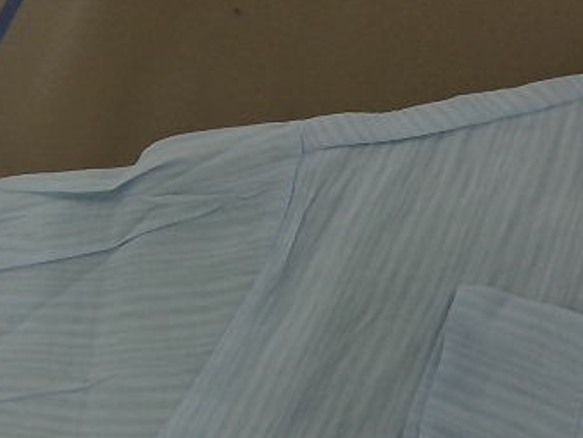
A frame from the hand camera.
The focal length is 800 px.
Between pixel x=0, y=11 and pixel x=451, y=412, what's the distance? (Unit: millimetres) 286 millimetres
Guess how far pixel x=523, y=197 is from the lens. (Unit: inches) 12.1 inches
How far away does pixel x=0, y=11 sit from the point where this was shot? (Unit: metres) 0.392 metres
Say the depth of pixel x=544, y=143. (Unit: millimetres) 315 millimetres
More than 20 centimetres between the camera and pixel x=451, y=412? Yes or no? yes
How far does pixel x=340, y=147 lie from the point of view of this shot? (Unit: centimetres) 32.9 centimetres
